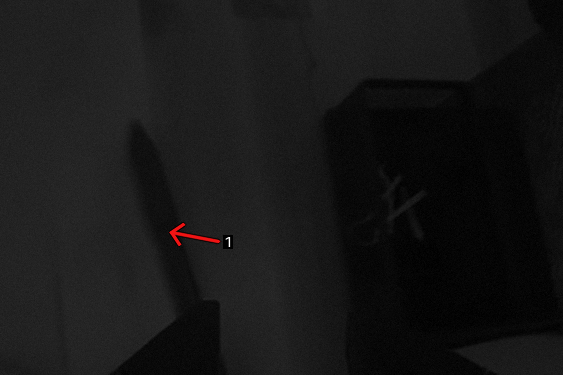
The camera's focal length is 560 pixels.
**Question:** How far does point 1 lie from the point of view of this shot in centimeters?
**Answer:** 22.7

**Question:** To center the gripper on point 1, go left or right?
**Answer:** left

